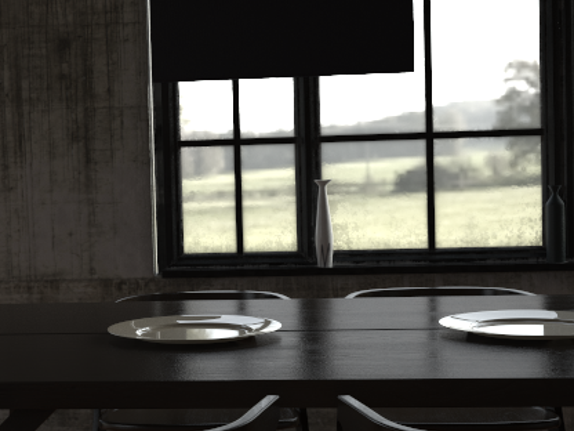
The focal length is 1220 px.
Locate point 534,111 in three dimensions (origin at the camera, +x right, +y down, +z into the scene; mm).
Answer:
(1129, -481, 5850)

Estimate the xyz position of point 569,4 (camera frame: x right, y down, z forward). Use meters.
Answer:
(1.27, -0.96, 5.79)

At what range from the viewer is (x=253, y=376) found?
9.87 feet

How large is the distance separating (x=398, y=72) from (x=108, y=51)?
1.35 meters

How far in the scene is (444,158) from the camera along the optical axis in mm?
5859

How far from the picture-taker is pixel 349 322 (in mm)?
3924

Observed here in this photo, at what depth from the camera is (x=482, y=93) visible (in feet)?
19.2

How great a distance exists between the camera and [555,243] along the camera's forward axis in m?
5.75

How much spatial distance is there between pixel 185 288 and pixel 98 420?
1.48 metres

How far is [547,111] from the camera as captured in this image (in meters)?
5.84

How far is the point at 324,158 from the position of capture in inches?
231

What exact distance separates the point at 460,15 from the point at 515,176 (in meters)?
0.78

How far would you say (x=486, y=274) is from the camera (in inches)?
228

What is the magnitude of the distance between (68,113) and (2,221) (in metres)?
0.61

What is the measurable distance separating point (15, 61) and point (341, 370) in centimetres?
321

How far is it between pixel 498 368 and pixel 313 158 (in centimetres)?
284

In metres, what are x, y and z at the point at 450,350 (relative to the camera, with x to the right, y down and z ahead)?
(0.43, 0.36, 3.37)

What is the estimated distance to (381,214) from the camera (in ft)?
19.3
